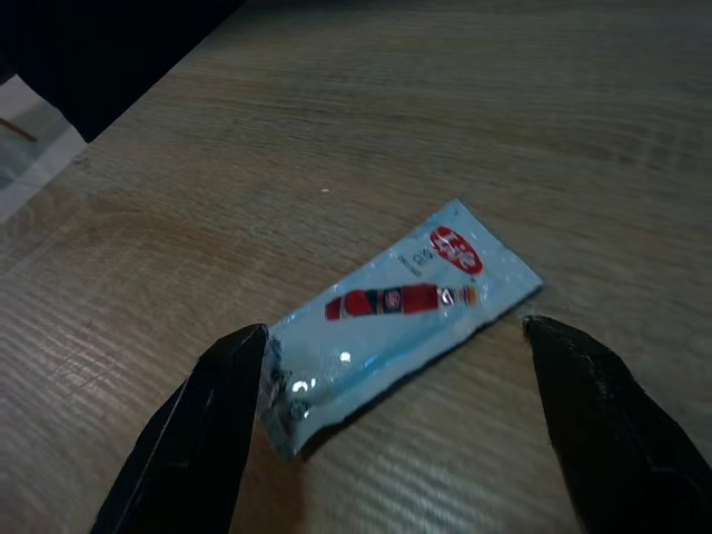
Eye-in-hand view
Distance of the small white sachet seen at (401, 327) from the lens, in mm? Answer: 112 millimetres
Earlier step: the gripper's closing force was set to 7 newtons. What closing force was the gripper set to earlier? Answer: The gripper's closing force was set to 7 newtons.
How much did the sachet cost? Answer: I can't tell the sachet's price from a photo.
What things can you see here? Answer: A sachet, a wooden surface, black gripper fingers
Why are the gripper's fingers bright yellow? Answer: They aren't yellow; they're black.
